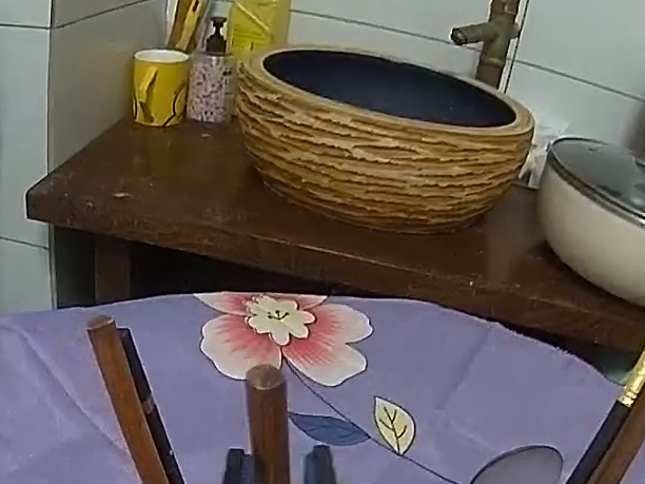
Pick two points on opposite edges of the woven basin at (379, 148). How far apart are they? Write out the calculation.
Actual span ~ 34.4 cm
Opposite edges: (235, 107), (517, 177)
Apparent span = sqrt((517 - 235)**2 + (177 - 107)**2) = 291 px
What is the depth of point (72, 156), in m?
0.813
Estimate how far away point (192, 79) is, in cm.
93.4
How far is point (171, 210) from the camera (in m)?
0.718
